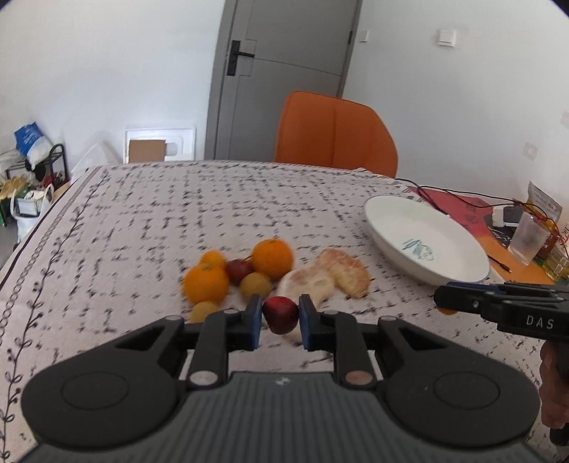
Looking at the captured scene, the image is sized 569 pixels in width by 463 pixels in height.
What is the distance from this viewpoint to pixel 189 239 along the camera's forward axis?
0.280m

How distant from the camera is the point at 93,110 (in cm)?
120.8

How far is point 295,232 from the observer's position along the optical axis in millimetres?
331

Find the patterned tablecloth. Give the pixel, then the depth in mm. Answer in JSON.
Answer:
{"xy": [149, 221], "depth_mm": 294}

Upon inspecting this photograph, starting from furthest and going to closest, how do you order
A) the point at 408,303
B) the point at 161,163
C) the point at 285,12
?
the point at 285,12, the point at 161,163, the point at 408,303

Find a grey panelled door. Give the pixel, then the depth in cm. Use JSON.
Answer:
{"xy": [281, 78], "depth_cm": 148.1}

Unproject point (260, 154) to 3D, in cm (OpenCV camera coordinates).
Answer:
(-15.0, -56.3, 173.7)

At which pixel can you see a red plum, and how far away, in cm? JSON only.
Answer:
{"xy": [280, 314], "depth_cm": 12.8}

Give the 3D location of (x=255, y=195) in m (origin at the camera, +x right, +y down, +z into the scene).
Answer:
(-0.040, -0.063, 0.394)

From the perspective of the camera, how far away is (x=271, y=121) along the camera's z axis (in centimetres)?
163.3

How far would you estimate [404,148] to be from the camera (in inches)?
46.33

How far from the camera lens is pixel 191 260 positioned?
0.836ft

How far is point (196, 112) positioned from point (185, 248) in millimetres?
1495

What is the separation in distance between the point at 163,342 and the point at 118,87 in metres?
1.753

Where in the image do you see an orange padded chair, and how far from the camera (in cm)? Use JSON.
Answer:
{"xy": [336, 135], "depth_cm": 84.6}

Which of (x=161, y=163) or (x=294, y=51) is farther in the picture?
(x=294, y=51)

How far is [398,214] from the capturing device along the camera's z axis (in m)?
0.397

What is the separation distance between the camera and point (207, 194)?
376 mm

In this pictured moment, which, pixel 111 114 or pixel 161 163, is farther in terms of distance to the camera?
pixel 111 114

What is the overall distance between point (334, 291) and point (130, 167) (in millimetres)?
416

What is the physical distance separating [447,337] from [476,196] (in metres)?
0.809
